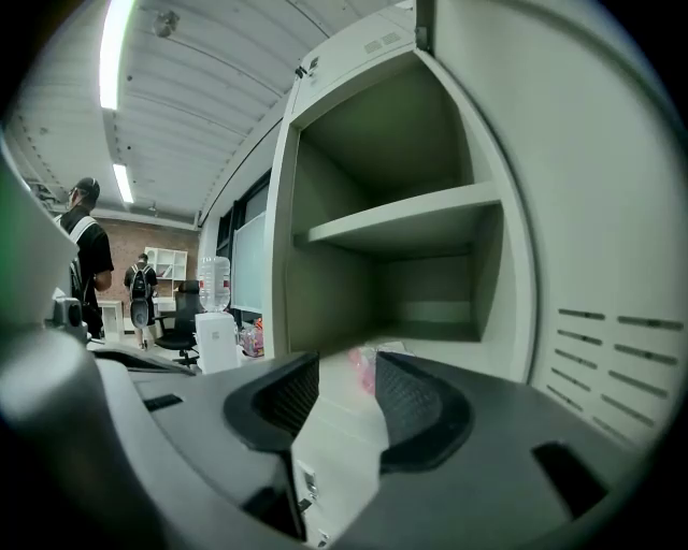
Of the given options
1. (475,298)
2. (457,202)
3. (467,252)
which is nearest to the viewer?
(457,202)

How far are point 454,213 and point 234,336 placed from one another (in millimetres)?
1462

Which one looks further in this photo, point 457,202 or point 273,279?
point 273,279

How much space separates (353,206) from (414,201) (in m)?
0.282

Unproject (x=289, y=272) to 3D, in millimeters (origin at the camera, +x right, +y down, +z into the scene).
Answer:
(-85, -1, 246)

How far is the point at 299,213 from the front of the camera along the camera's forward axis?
27.0 centimetres

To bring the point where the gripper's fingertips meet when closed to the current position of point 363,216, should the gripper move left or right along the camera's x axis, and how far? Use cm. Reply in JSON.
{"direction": "right", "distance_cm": 3.1}

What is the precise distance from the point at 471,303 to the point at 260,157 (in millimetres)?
2297

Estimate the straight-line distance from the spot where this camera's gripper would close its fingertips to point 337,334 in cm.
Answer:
24.6

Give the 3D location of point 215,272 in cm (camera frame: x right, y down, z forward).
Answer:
(-100.8, -0.4, 107.5)

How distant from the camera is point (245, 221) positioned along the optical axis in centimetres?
228.3

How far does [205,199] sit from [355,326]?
3890 millimetres

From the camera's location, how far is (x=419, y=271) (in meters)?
0.472

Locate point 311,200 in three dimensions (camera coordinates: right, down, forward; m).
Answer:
(-0.063, -0.137, 0.288)

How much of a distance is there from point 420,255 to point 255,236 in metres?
2.027

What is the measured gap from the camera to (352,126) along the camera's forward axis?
24.3 centimetres

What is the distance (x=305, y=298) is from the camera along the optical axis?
0.893 feet

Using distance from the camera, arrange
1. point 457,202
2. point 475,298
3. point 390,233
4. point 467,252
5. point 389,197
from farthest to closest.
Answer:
point 389,197
point 467,252
point 475,298
point 390,233
point 457,202

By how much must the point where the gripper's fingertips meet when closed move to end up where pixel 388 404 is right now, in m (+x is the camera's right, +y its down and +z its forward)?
(0.036, 0.033, -0.020)

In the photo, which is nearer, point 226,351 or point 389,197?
point 389,197

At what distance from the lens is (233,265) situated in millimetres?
2319

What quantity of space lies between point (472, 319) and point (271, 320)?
453mm

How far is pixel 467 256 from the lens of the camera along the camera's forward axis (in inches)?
15.34

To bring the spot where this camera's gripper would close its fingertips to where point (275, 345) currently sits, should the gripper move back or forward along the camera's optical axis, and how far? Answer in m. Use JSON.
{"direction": "forward", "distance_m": 0.090}

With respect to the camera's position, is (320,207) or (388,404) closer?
(388,404)

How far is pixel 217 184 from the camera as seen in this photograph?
6.895ft

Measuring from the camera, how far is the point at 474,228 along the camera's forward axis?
0.715 feet
